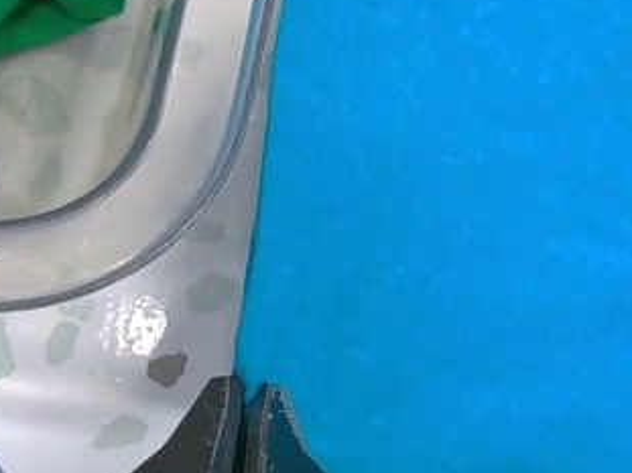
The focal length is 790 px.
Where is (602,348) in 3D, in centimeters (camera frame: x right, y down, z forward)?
(8.5, 3.3, 23.6)

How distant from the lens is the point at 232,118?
136 millimetres

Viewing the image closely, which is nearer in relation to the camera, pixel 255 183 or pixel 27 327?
pixel 27 327

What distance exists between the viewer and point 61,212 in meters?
0.126

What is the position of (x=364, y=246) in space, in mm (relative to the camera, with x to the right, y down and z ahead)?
(13, 3, 221)

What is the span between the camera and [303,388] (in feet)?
0.687

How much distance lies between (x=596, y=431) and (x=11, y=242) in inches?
7.01

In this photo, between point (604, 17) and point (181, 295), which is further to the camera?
point (604, 17)

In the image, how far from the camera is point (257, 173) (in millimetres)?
225

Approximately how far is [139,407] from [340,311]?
0.193ft

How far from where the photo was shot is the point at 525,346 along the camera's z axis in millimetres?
228

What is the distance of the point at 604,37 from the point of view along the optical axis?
25.7 cm

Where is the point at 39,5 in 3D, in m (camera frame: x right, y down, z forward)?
(-0.072, -0.060, 0.205)

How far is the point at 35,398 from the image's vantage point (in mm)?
193

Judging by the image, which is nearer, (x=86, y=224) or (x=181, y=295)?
(x=86, y=224)

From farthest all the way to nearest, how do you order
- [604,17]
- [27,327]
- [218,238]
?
[604,17]
[218,238]
[27,327]

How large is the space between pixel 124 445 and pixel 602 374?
5.45 inches

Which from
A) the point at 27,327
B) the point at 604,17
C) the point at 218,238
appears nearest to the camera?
the point at 27,327

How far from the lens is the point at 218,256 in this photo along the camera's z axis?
0.710 feet

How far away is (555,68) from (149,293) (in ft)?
0.466

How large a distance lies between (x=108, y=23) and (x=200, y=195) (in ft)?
0.366

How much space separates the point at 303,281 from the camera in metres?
0.215
